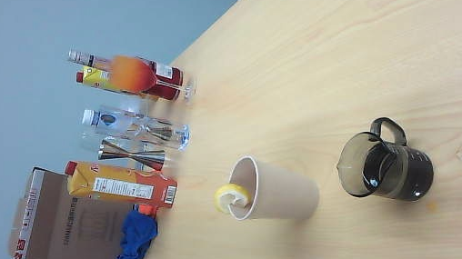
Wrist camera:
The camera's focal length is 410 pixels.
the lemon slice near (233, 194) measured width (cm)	2.8
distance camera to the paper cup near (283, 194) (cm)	47.8
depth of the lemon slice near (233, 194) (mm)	507
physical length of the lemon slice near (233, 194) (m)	0.042
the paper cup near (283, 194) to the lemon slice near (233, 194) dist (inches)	2.5
